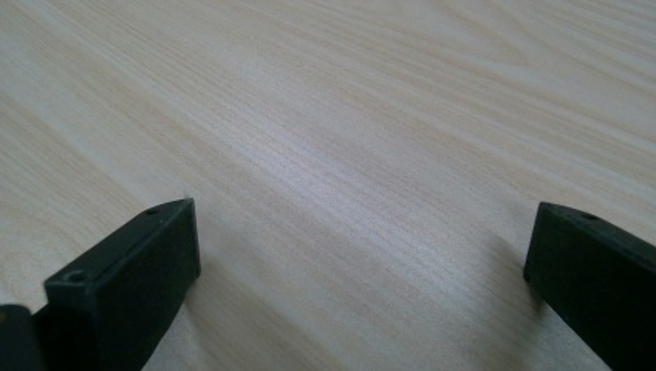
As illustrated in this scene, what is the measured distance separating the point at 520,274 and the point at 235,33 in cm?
14.1

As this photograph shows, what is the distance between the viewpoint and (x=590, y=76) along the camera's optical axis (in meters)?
0.133

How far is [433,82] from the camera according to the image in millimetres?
132

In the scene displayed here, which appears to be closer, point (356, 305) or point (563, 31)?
point (356, 305)

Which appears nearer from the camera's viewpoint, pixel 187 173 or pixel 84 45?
pixel 187 173

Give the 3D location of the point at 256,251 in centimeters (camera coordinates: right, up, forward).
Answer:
(-2.2, -2.0, 10.3)

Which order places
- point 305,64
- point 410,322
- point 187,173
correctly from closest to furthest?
point 410,322, point 187,173, point 305,64

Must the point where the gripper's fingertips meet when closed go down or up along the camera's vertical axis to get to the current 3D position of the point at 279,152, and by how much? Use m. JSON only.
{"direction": "up", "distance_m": 0.018}

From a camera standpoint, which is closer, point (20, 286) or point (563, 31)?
point (20, 286)

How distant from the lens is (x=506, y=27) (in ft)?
0.476

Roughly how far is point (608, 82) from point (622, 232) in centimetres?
9.8

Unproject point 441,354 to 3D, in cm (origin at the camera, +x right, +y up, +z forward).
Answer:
(3.1, -4.6, 9.0)

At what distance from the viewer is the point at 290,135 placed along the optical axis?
12.1 cm

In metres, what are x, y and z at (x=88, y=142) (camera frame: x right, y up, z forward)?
(-0.085, 0.015, 0.119)

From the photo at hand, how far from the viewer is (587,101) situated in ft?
0.418

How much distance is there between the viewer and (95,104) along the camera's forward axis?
12.7 cm

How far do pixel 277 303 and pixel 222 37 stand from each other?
111mm

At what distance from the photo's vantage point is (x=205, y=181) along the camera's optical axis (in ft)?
0.370

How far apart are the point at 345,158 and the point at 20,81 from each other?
13.2 centimetres

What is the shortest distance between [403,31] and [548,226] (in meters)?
0.103

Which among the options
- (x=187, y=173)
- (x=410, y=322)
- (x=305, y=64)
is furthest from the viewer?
(x=305, y=64)

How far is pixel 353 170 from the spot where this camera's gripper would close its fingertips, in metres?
0.012

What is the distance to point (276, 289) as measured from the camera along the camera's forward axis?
0.098 meters

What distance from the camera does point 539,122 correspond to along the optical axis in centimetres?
12.3

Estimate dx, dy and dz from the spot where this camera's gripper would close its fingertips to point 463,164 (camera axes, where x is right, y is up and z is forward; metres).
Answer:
(0.038, 0.014, 0.003)

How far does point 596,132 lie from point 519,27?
0.187 ft

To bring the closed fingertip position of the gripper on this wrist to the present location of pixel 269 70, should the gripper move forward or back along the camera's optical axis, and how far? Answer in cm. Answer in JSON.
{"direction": "forward", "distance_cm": 2.2}
